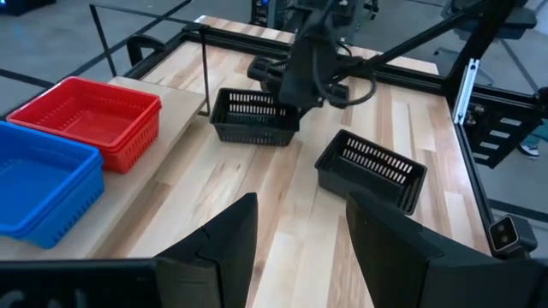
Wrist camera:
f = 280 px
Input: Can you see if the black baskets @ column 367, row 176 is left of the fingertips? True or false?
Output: false
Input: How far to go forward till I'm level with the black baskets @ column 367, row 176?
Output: 36.8 centimeters
